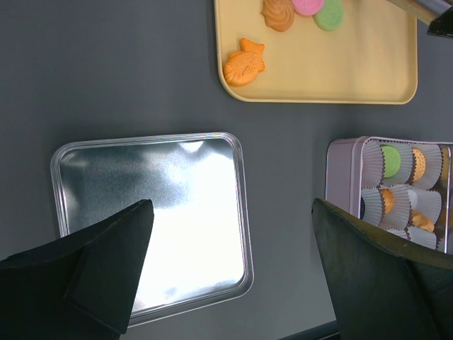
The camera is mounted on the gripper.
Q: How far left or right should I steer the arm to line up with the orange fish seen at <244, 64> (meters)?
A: Right by 0.012 meters.
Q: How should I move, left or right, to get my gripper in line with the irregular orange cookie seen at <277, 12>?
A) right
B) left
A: A
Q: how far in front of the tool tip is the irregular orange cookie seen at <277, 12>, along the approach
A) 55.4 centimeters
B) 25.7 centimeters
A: B
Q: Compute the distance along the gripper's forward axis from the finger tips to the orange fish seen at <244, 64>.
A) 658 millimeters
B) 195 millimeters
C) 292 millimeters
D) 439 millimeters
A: B
